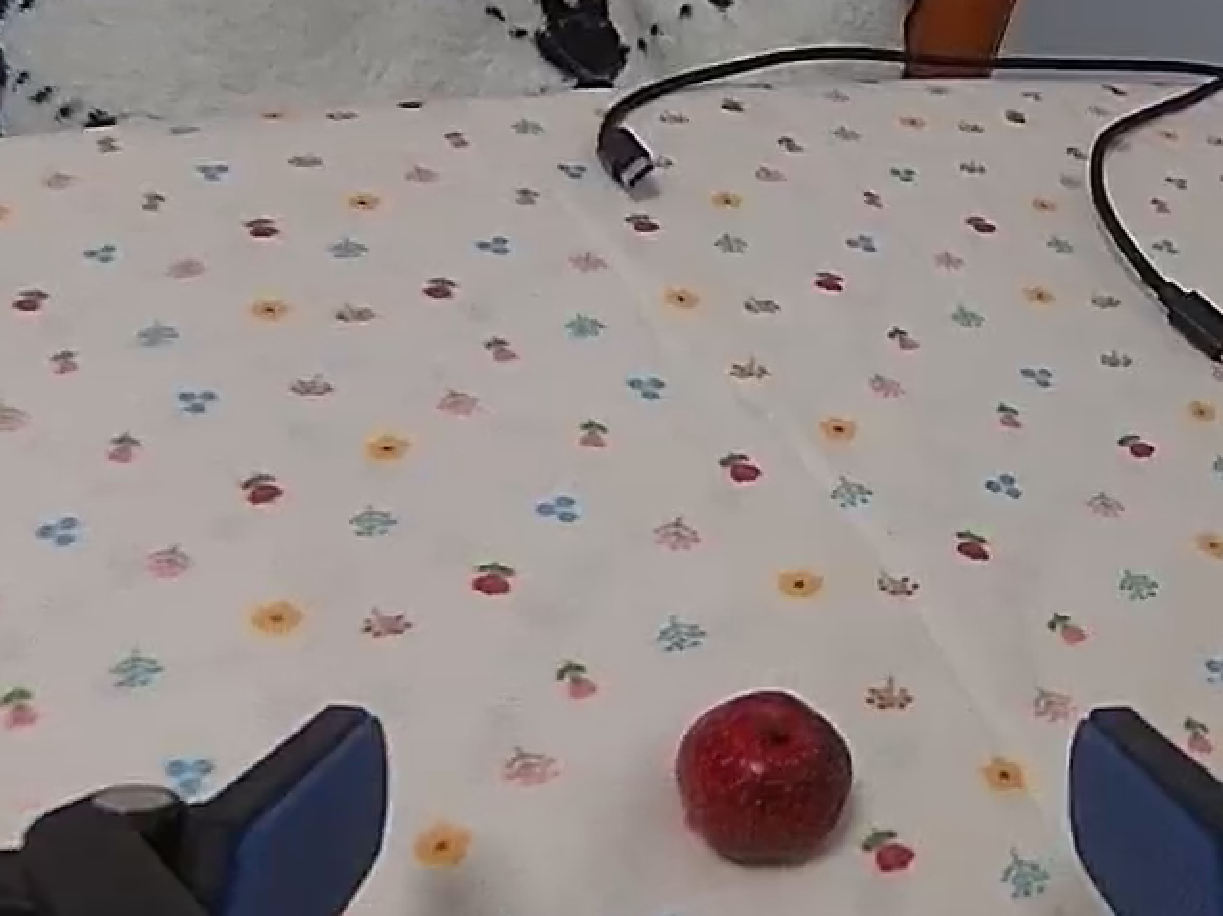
The estimated depth of the red fruit located at (x=765, y=778) from the camera is 20 cm.
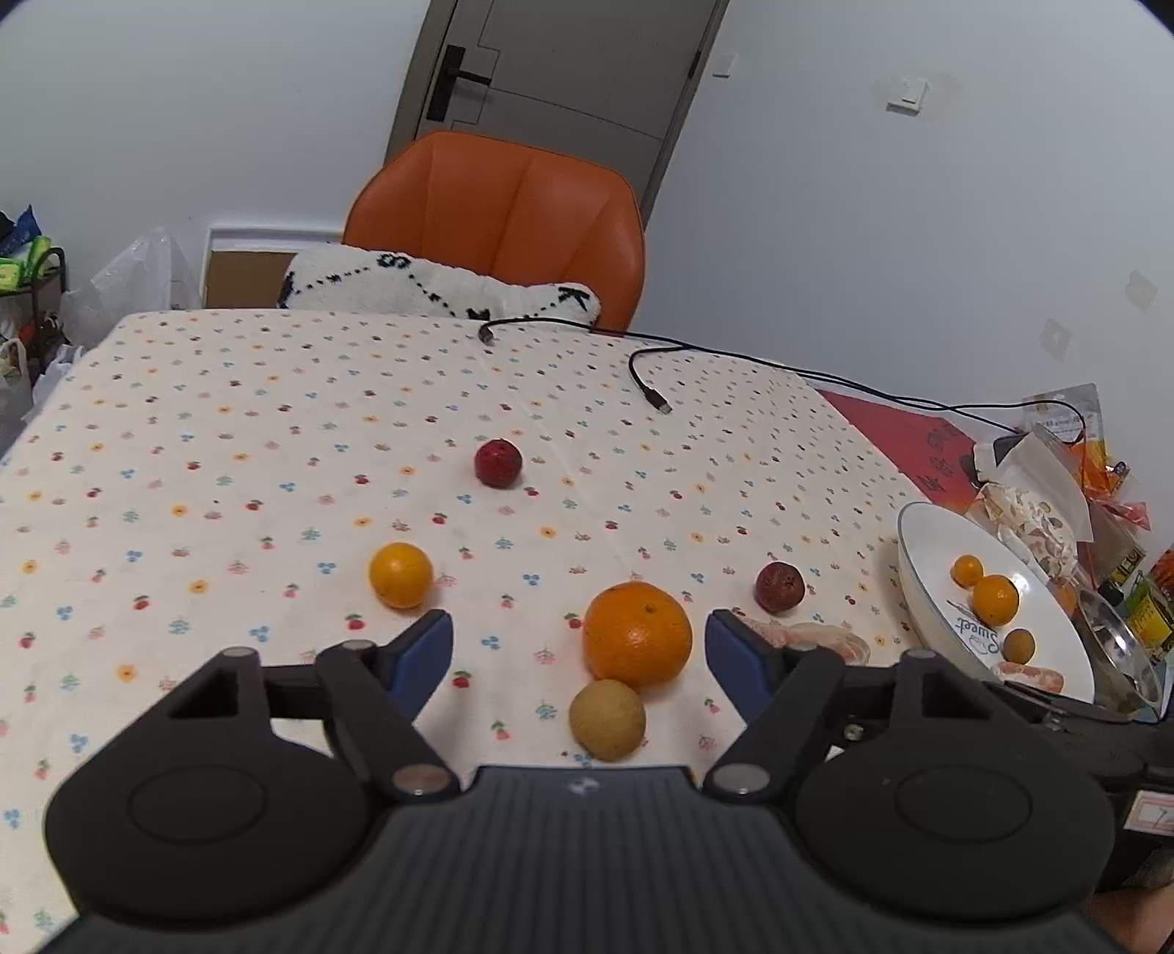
The estimated depth of the small brownish-yellow fruit located at (x=605, y=713) from the camera is 17 cm.
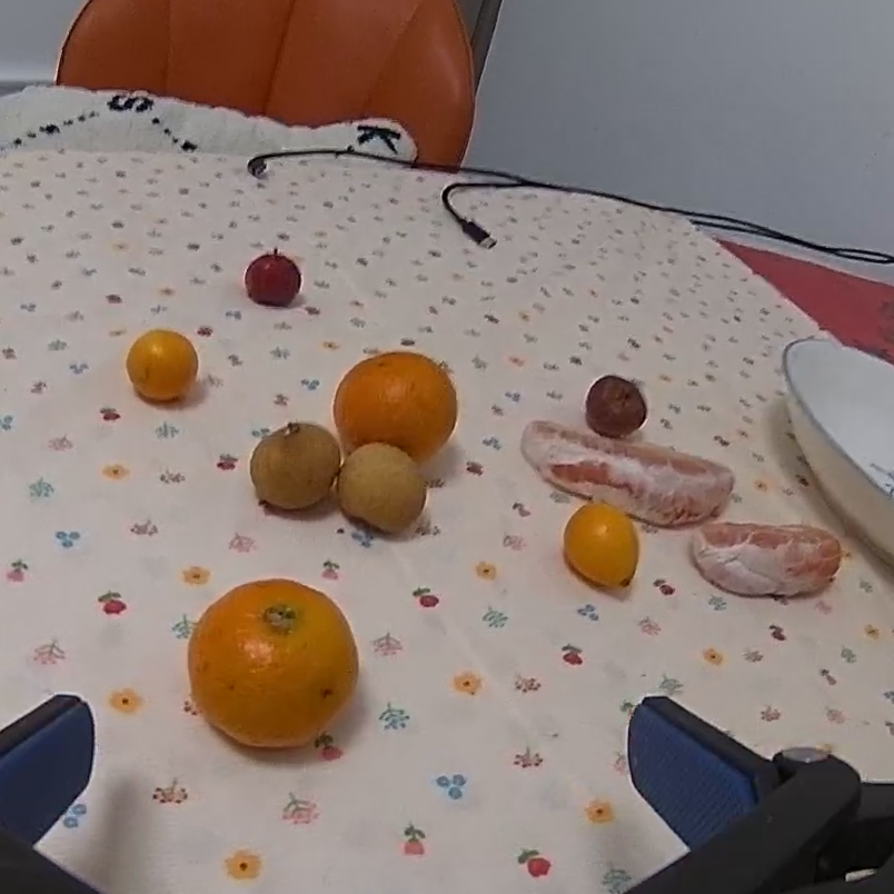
The estimated depth of the large orange located at (x=399, y=400) from the camera is 26 cm.
